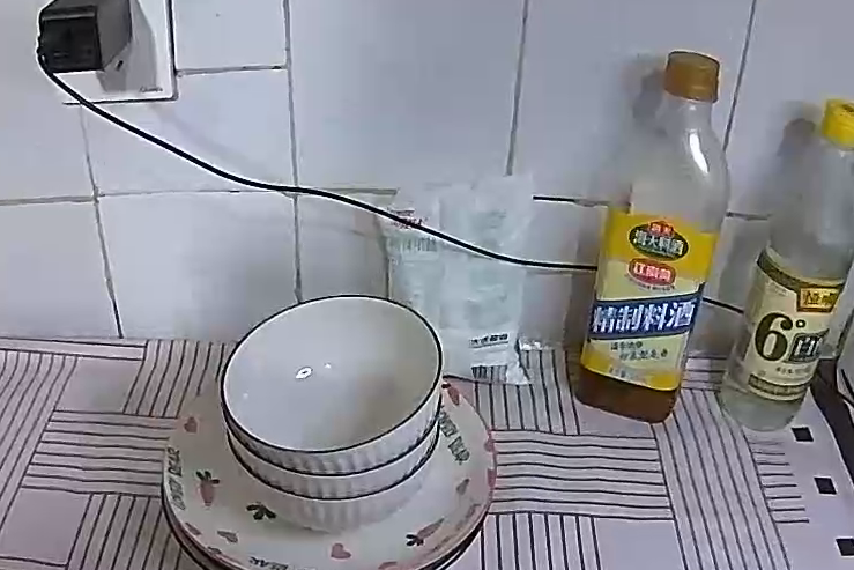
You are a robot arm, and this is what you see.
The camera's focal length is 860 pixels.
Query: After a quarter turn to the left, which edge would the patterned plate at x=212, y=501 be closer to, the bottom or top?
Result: Bottom
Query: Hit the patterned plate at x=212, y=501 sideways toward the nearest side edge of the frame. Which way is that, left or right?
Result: Left
